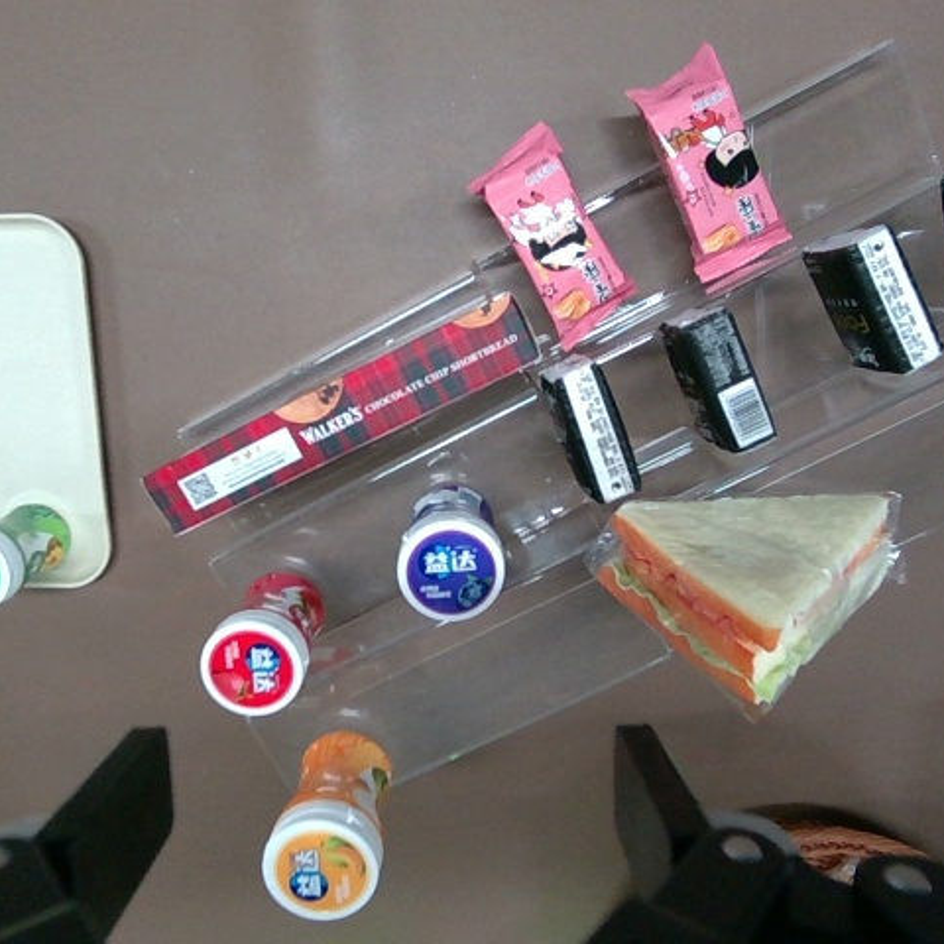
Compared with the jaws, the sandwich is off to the right.
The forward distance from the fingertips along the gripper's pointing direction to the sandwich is 163 millimeters.
